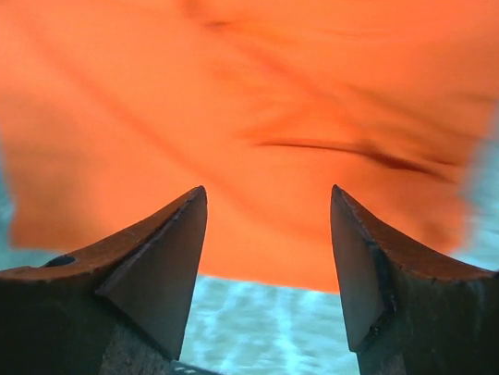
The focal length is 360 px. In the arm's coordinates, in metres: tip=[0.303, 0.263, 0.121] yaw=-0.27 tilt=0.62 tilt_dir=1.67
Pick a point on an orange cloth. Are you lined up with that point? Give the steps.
Orange cloth: at (265, 68)
Spot straight below the gripper: (313, 133)
Offset right in the image ≈ -0.033 m
Offset up in the image ≈ 0.044 m
Image right, in the arm's axes = (cos(yaw), sin(yaw)) = (cos(-0.27), sin(-0.27)) = (0.964, -0.267)
Image up, in the arm's axes = (-sin(yaw), cos(yaw)) = (0.267, 0.964)
Move = offset right × image right + offset up × image up = -0.033 × (0.964, -0.267) + 0.044 × (0.267, 0.964) = (-0.020, 0.051) m
Goal = tip + move = (0.303, 0.263) + (-0.020, 0.051) = (0.283, 0.314) m
Distance to move = √((-0.020)² + 0.051²) = 0.055 m
Lined up (within 0.02 m)? 0.055 ≥ 0.02, so no
